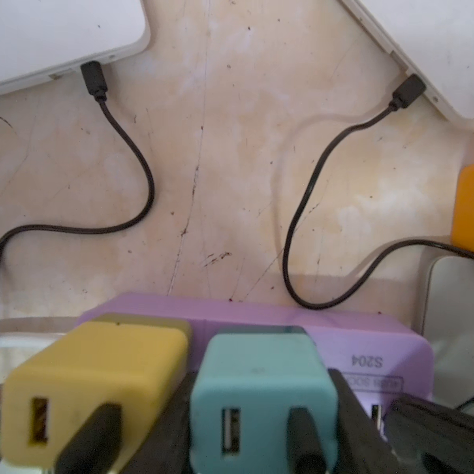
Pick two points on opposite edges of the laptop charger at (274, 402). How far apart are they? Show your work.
True span ≈ 4.2 cm
Edge pixels: (189, 402), (337, 402)
Span in pixels = 337 - 189 = 148 px
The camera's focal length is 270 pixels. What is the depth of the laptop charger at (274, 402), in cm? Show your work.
Depth = focal length · true span / span in pixels = 270 · 4.2 / 148 = 7.7 cm
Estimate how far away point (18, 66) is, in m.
0.128
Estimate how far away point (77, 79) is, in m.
0.142
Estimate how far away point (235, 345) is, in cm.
9.7
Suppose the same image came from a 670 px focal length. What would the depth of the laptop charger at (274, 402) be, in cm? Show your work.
Depth = focal length · true span / span in pixels = 670 · 4.2 / 148 = 19.0 cm
